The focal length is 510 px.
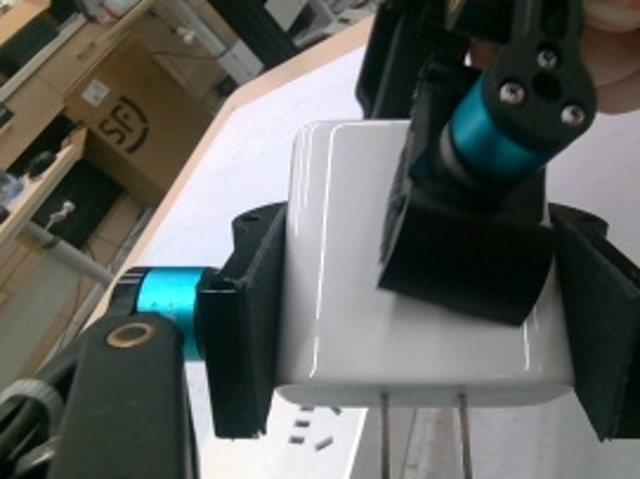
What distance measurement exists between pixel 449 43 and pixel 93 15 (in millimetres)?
3271

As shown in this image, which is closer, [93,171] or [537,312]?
[537,312]

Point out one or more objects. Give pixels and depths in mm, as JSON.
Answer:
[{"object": "white charger", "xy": [409, 305], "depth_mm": 85}]

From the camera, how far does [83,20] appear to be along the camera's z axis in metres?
2.948

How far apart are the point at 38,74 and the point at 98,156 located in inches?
19.38

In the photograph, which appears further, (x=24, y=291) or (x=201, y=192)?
(x=24, y=291)

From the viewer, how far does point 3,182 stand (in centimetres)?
171.4

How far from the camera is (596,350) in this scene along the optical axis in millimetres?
76

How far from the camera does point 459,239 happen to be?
76 mm

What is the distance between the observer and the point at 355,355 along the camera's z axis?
0.274 ft

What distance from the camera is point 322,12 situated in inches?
121.36

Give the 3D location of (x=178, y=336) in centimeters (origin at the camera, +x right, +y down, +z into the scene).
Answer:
(-1.9, 1.3, 7.2)

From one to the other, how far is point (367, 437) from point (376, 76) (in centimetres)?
12.5

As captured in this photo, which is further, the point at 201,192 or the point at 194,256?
the point at 201,192

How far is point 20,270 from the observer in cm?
213.0

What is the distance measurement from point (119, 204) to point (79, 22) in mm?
1018

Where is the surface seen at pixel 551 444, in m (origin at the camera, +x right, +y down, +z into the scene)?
(0.078, 0.069, 0.164)

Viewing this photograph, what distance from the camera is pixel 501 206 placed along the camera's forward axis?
0.077 metres
